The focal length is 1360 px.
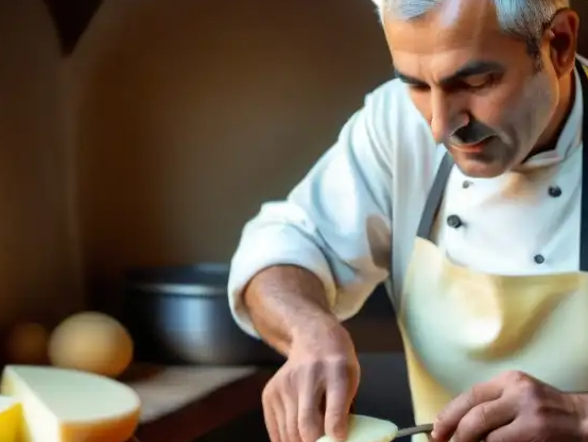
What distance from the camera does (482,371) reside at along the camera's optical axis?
6.02 ft

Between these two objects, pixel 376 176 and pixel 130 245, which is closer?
pixel 376 176

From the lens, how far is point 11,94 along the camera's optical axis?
334cm

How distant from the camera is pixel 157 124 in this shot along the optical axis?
12.2 ft

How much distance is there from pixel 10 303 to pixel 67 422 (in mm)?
1286

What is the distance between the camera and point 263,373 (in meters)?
3.16

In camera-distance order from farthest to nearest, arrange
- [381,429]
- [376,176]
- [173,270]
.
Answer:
[173,270] → [376,176] → [381,429]

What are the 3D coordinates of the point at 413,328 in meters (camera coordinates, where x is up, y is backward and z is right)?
(-0.15, -1.91, 0.17)

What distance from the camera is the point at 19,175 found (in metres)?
3.39

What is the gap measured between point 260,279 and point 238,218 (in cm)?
189

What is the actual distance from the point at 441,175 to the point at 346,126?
188mm

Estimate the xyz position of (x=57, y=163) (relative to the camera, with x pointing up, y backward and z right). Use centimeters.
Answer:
(15, -365, -62)

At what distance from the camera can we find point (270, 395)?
1.57 metres

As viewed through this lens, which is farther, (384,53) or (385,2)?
(384,53)

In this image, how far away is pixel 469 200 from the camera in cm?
186

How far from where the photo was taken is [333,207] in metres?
1.95

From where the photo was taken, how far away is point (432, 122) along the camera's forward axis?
5.26ft

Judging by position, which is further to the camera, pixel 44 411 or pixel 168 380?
pixel 168 380

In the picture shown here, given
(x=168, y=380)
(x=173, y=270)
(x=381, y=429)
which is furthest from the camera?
(x=173, y=270)

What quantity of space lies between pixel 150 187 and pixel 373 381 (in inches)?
34.6

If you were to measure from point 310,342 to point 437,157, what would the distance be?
44cm

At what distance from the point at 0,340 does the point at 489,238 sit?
1.68 meters

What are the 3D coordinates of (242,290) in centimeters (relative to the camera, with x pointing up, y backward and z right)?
(-9, -187, -7)
